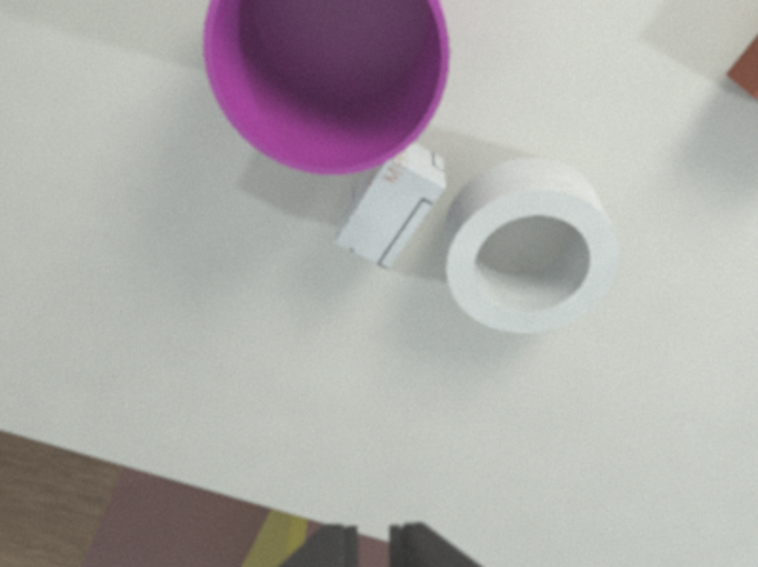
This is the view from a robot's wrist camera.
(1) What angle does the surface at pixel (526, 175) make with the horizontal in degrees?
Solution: 90
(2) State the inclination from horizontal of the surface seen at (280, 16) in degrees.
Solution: 0
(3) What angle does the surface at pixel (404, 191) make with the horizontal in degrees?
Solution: 0
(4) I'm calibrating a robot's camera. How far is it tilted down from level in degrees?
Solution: 56
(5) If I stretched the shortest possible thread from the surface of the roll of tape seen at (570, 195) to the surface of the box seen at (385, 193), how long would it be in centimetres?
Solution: 2.3
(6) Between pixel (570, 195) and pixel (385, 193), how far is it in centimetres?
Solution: 11.4
